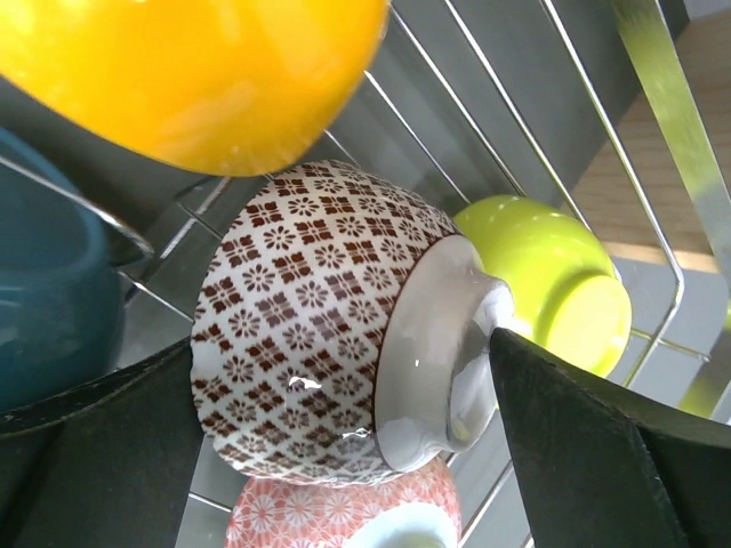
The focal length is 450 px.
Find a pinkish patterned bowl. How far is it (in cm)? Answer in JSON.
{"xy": [412, 510], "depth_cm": 18.0}
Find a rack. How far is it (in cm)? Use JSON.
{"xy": [138, 276], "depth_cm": 18.0}
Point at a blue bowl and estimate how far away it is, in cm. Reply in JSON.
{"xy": [62, 311], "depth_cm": 9.7}
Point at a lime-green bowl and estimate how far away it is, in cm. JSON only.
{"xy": [572, 299], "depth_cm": 18.4}
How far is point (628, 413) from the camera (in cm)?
8.0
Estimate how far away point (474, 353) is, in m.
0.124
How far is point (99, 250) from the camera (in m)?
0.113
